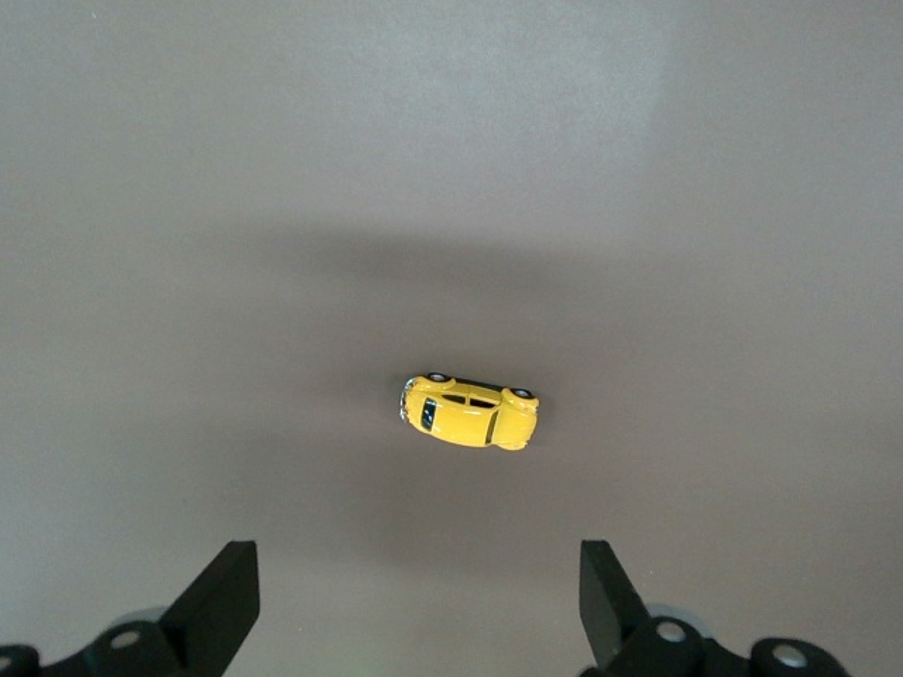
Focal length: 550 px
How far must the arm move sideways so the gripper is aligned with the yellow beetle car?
0.018 m to the right
